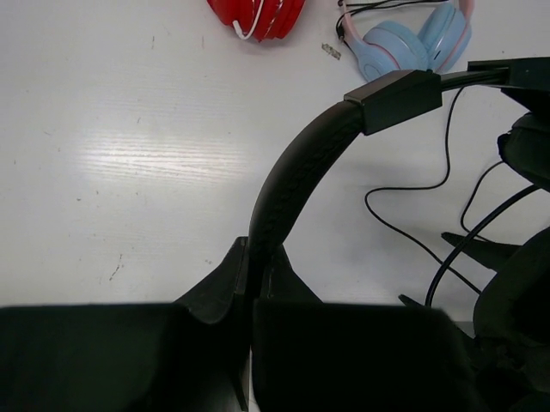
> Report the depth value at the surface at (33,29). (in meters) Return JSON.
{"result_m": 0.420}
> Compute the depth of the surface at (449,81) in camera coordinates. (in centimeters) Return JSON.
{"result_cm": 10.3}
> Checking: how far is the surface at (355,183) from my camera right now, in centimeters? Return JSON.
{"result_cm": 48.3}
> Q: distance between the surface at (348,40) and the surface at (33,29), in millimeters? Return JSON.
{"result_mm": 401}
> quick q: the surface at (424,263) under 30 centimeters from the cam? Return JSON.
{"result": false}
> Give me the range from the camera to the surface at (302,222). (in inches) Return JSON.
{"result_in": 18.9}
